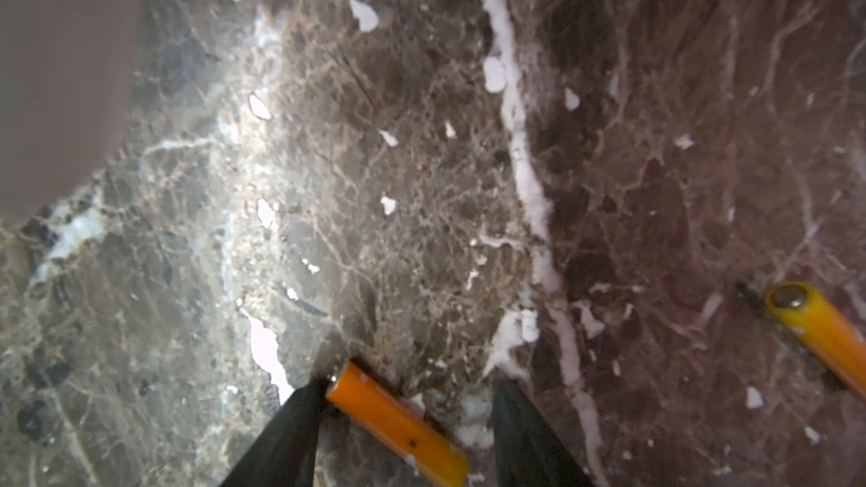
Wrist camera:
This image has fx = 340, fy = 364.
longest side of the battery:
1.7 in.
depth to the battery:
3.5 in.
